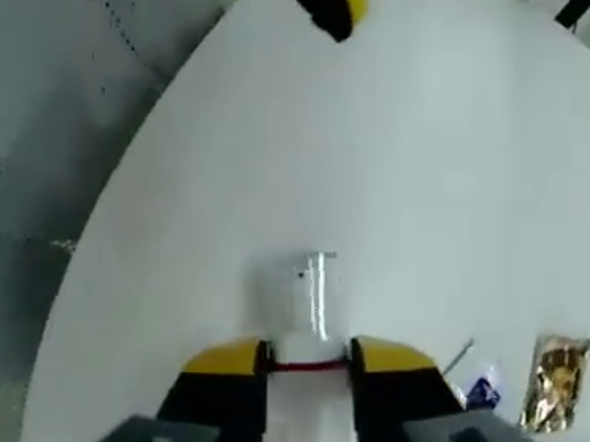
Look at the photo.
Relative to the camera, point column 95, row 381 sits at a depth of 0.12 m.
The distance from the camera to point column 308, row 236 is 0.15 m.
The segment joining point column 308, row 236 and point column 210, row 222 has a length of 0.04 m.
Point column 384, row 325 lies at roughly 0.14 m from the camera.
The camera sees point column 476, row 319 at a depth of 0.15 m.
Looking through the camera, point column 283, row 86 is about 0.16 m away.
Taking depth into account, point column 95, row 381 and point column 384, row 325 are 0.13 m apart.
